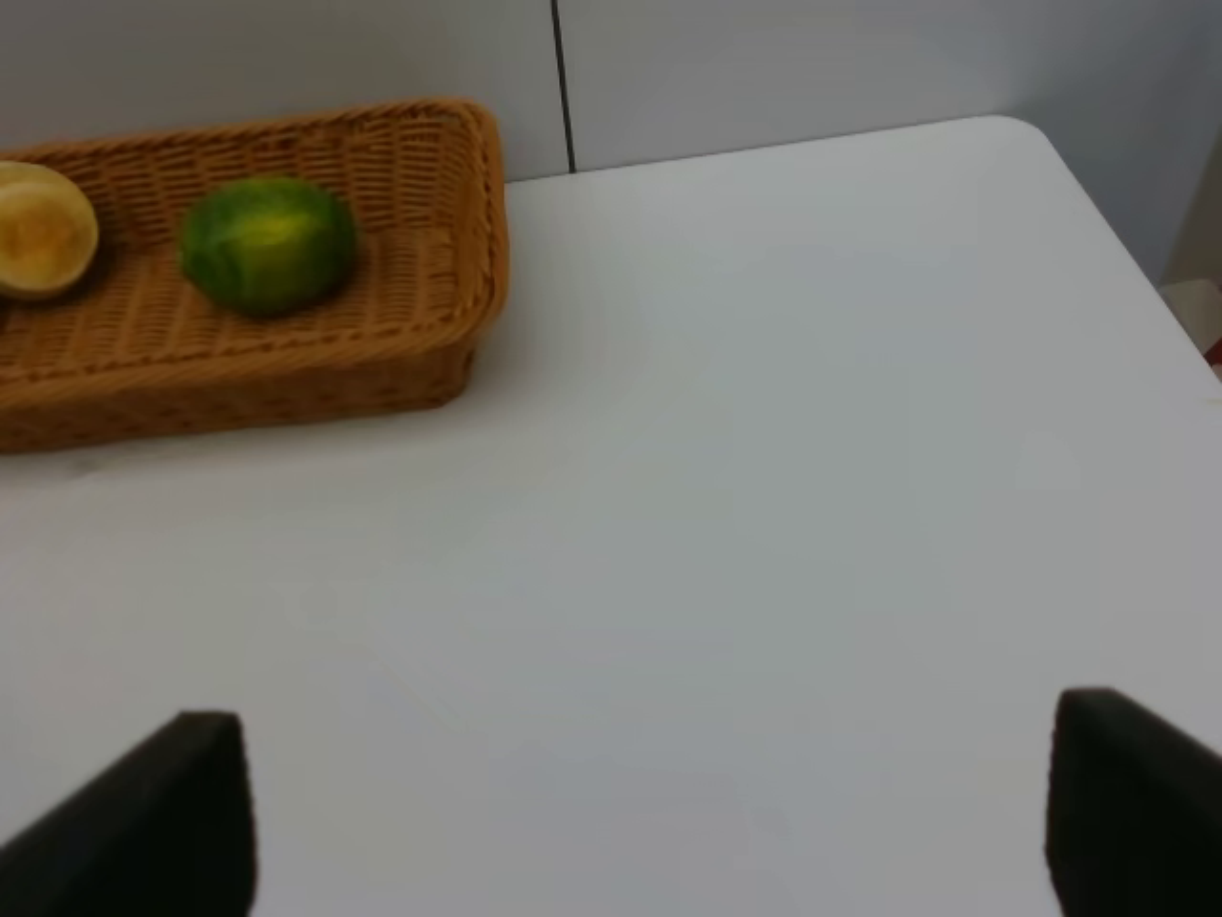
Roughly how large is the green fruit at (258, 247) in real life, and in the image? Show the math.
Actual span ≈ 8.1 cm
Endpoints: (180, 247), (356, 247)
Span in the image = 356 - 180 = 176 px
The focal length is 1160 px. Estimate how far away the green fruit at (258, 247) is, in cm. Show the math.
Distance from the camera = focal length * actual span / span in the image = 1160 * 8.1 / 176 = 53.4 cm
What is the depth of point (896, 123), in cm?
68.2
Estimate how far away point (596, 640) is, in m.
0.447
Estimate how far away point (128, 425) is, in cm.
52.5
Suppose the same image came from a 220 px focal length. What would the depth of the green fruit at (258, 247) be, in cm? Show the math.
Distance from the camera = focal length * actual span / span in the image = 220 * 8.1 / 176 = 10.1 cm
